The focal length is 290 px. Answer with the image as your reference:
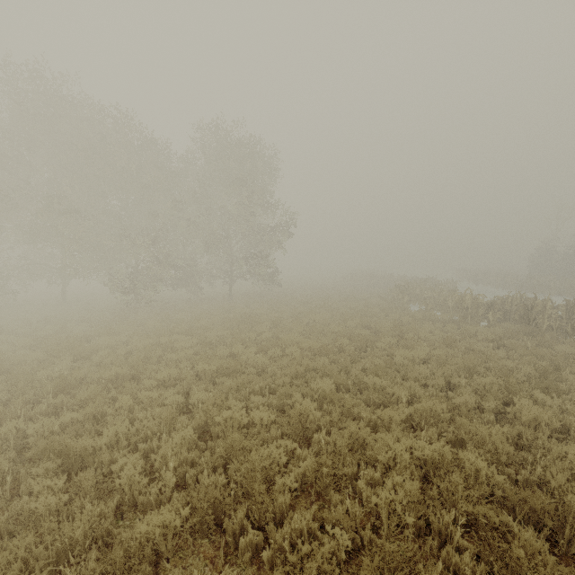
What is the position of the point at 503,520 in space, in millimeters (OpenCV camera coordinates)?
(2867, 3093, 3814)

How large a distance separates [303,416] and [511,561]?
12.4ft

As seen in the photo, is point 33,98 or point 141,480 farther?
point 33,98

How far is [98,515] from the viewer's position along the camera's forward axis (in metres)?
4.09

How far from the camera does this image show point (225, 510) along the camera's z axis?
4117mm

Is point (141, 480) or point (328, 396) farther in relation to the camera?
point (328, 396)

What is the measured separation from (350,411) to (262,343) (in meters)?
5.89

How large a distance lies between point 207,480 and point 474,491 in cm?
402

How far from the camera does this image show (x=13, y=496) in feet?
15.7

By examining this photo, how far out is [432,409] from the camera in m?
6.27

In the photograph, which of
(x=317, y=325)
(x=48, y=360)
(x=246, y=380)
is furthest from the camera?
(x=317, y=325)

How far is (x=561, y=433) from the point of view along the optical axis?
20.1 ft

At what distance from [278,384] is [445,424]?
436 cm

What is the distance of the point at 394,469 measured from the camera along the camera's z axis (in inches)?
190

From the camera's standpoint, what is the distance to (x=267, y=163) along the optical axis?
23.8 m

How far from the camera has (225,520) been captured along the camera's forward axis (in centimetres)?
379

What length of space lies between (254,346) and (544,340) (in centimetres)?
1144

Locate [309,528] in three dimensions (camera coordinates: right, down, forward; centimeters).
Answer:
(30, 323, 385)

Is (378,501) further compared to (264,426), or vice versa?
(264,426)

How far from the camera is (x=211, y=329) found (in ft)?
46.6

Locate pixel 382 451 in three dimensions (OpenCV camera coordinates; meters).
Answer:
(1.69, 2.92, 5.12)

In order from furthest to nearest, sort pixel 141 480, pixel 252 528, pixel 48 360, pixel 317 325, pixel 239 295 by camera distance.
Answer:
pixel 239 295 > pixel 317 325 > pixel 48 360 > pixel 141 480 > pixel 252 528
